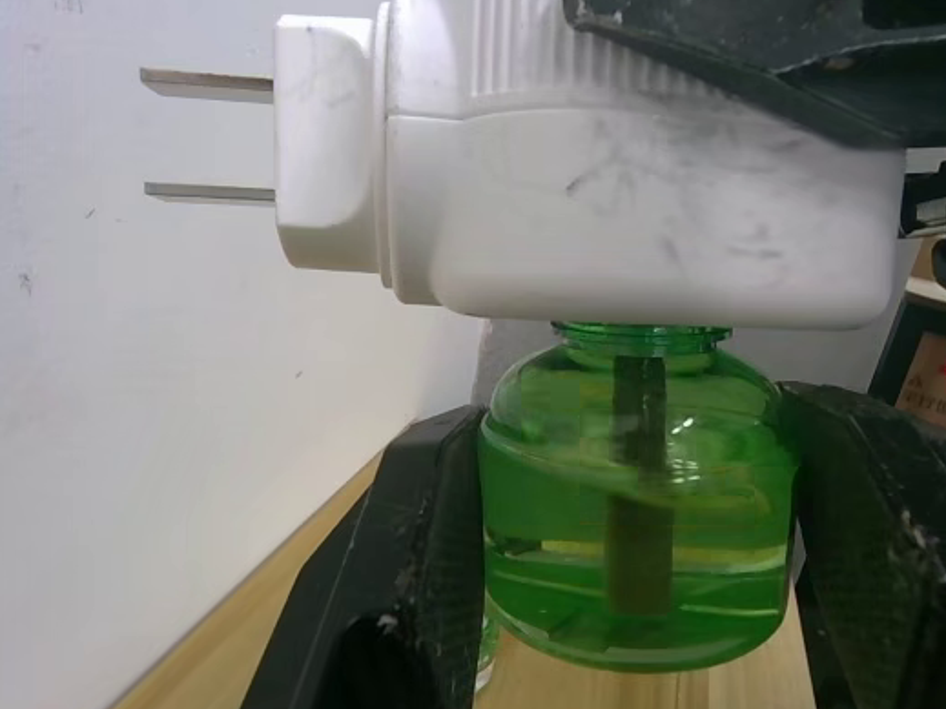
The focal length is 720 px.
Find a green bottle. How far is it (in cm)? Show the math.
Pixel: (609, 578)
Edges: (483, 498), (790, 498)
Apparent size = 790 - 483 = 307 px
Real size ≈ 3.6 cm
Distance from the camera = focal length · real size / apparent size = 720 · 3.6 / 307 = 8.4 cm
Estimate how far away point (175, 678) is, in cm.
32.0
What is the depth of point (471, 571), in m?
0.084
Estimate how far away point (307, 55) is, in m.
0.071
